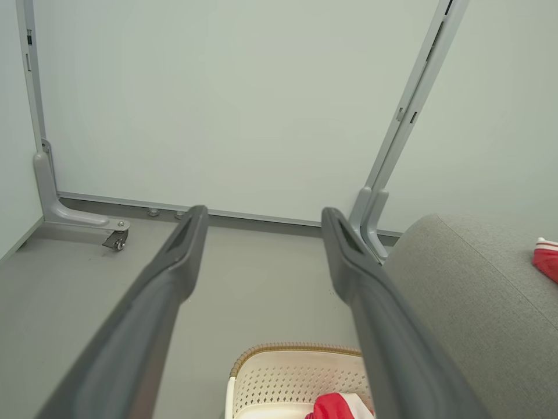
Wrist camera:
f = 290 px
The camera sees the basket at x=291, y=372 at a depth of 51.3 cm.
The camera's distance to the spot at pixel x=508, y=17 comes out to 76.8 cm.
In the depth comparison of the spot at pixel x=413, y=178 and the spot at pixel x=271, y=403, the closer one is the spot at pixel x=271, y=403.
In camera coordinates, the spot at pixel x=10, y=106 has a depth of 50.1 cm.
